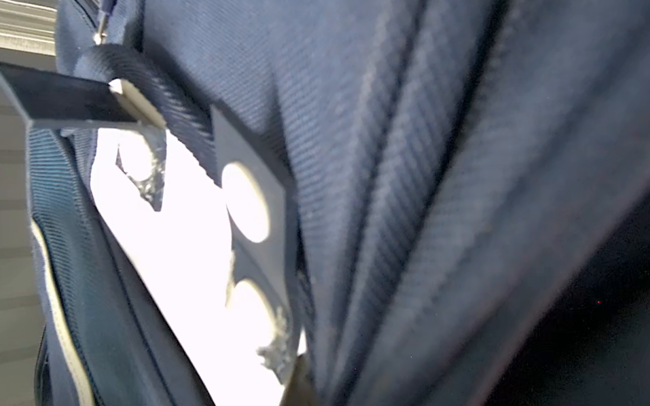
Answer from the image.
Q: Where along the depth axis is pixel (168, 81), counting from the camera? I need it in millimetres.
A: Roughly 131 millimetres
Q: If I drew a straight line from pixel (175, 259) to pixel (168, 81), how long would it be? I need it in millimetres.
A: Roughly 49 millimetres
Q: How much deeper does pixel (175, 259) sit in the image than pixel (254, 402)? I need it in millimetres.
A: Roughly 20 millimetres
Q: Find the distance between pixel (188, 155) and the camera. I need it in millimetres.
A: Roughly 127 millimetres
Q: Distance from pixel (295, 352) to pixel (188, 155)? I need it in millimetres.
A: Roughly 56 millimetres
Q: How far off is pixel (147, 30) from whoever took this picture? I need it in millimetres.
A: Roughly 141 millimetres
